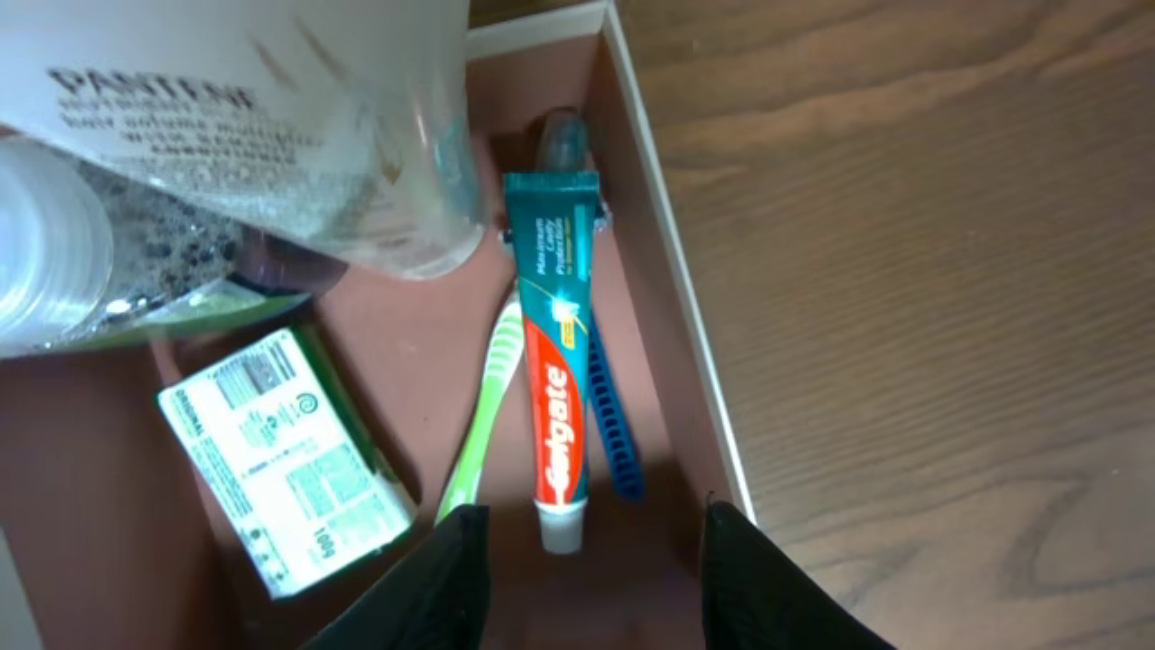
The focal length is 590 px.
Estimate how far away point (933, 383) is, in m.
0.256
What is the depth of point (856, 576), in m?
0.257
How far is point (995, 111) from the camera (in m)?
0.253
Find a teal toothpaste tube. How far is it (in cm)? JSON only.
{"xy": [551, 199], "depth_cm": 20.1}
